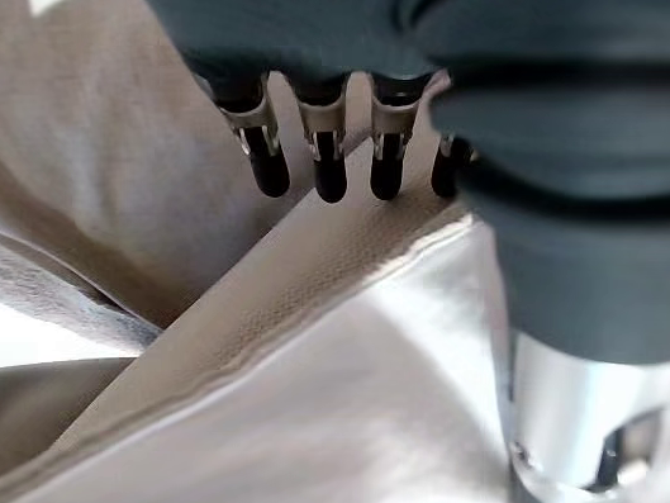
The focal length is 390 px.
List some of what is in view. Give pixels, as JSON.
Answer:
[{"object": "folded hem", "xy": [295, 307]}]

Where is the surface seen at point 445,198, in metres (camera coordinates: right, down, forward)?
(0.042, -0.020, 0.154)

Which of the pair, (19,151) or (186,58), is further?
(19,151)

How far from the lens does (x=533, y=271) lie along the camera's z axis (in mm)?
71

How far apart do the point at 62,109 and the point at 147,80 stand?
0.055 metres

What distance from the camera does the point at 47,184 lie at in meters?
0.265

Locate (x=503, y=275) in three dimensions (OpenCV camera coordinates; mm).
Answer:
(34, 5, 80)

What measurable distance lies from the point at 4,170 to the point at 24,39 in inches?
3.13

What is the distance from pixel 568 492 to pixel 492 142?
0.375ft

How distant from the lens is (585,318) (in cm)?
7.1

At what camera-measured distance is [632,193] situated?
5.6 cm

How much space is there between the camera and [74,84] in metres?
0.244

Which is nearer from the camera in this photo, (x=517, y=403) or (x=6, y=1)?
(x=517, y=403)

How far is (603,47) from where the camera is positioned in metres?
0.049

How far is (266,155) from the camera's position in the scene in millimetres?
140

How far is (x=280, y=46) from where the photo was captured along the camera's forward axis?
0.082 meters

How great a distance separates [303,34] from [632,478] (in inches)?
5.45

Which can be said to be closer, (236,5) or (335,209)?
(236,5)
